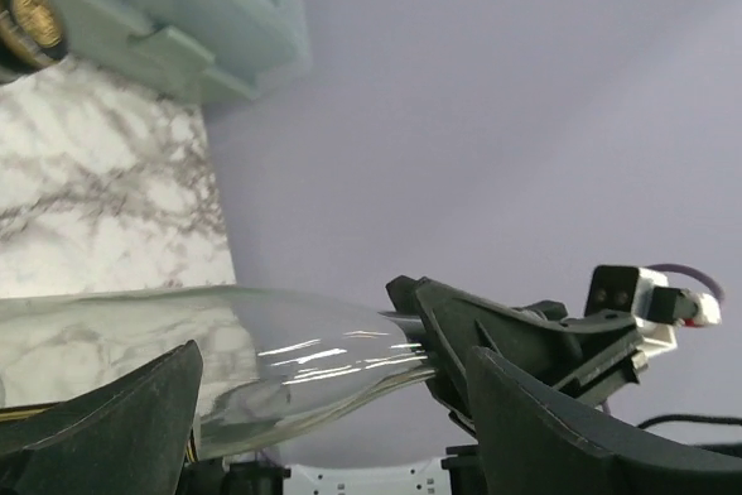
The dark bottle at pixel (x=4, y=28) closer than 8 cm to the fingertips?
No
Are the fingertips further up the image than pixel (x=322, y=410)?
Yes
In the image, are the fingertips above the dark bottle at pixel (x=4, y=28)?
No
